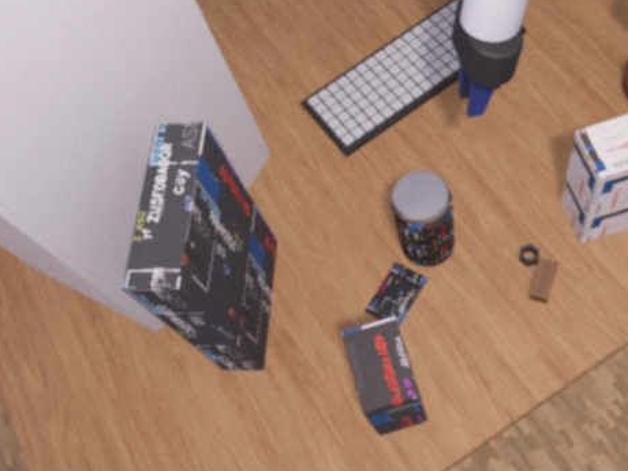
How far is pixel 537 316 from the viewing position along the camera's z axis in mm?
960

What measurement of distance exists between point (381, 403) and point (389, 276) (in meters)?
0.256

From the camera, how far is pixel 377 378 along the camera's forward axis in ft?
2.686

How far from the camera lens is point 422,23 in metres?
1.181

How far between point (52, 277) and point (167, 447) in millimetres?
334

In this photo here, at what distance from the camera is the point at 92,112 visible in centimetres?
77.3

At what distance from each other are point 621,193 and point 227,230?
0.482 metres

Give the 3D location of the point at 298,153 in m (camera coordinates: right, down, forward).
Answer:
(-0.025, -0.129, 1.145)

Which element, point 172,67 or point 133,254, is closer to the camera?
point 133,254

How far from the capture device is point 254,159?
1.116 m

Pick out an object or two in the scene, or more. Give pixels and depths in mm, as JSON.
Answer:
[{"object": "box", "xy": [384, 376], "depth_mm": 818}, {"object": "jar", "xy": [423, 217], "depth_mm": 887}, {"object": "card", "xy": [396, 294], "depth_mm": 1013}]

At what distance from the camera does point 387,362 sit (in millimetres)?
824

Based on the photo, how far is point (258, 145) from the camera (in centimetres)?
111.1

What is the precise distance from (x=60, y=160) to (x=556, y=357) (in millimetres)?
644

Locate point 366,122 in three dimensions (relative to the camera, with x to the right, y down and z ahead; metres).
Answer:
(0.082, -0.176, 1.123)

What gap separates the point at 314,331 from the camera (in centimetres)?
101.6
